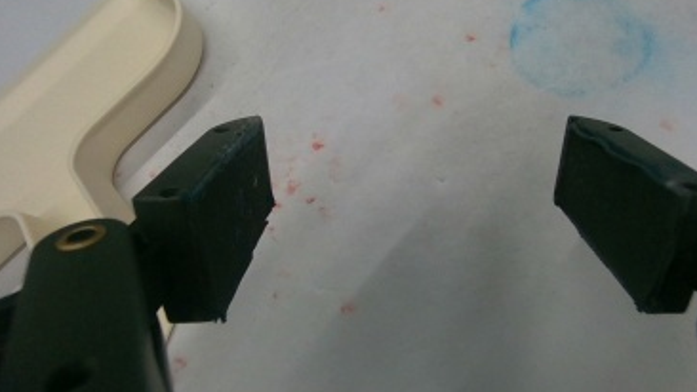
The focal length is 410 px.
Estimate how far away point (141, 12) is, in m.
0.207
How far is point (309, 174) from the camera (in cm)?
14.6
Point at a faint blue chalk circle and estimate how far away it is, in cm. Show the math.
Pixel: (581, 39)
Edge pixels: (514, 59), (637, 18)
Apparent span = √((637 − 514)² + (59 − 18)²) = 130 px
Real span ≈ 4.3 cm
Distance from the camera = focal length × real span ÷ apparent span = 410 × 4.3 ÷ 130 = 13.6 cm
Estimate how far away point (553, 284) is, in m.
0.112
